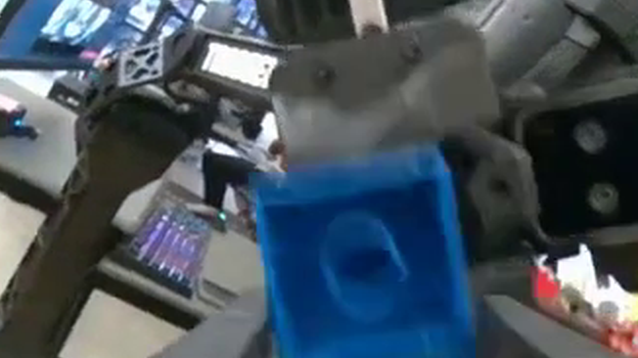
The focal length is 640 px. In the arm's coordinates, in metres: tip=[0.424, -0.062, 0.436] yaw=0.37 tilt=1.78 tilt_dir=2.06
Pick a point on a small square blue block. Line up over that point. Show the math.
Small square blue block: pixel (361, 241)
Spot straight below the gripper: (383, 328)
Error right in the image ~ -0.011 m
Error up in the image ~ -0.003 m
Image right, in the arm's axes = (cos(yaw), sin(yaw)) = (cos(0.37), sin(0.37)) = (0.932, 0.362)
Image up, in the arm's axes = (-sin(yaw), cos(yaw)) = (-0.362, 0.932)
Move = error right * image right + error up * image up = -0.011 * (0.932, 0.362) + (-0.003) * (-0.362, 0.932) = (-0.009, -0.007) m
Target = tip + move = (0.424, -0.062) + (-0.009, -0.007) = (0.415, -0.069) m
Length of the move = sqrt((-0.009)**2 + (-0.007)**2) = 0.011 m
Lined up before moving (within 0.02 m)? 0.011 < 0.02, so yes
